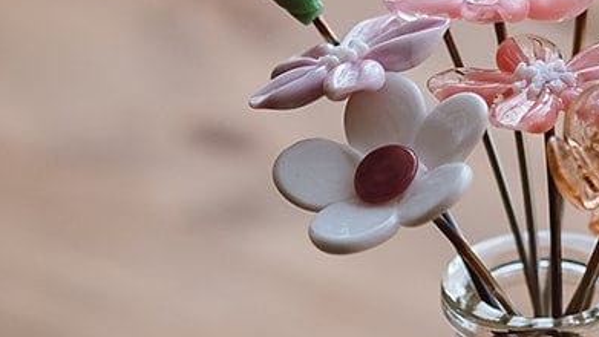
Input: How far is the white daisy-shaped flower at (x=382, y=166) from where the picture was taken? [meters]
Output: ~0.523 meters.
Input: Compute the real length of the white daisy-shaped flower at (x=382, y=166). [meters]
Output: ~0.033 meters.
